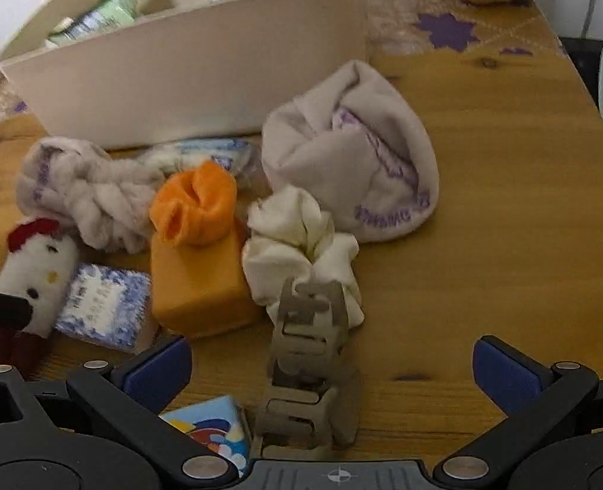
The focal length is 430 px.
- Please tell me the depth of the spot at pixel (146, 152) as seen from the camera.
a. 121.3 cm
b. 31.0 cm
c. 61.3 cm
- b
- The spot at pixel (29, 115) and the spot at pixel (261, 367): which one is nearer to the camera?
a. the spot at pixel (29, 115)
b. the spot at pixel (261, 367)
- b
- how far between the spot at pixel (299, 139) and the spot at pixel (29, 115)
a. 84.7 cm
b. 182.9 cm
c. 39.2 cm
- c
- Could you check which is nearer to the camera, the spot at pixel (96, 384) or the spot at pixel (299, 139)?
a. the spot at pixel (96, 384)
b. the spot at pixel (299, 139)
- a
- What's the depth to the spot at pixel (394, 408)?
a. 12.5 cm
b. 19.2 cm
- b
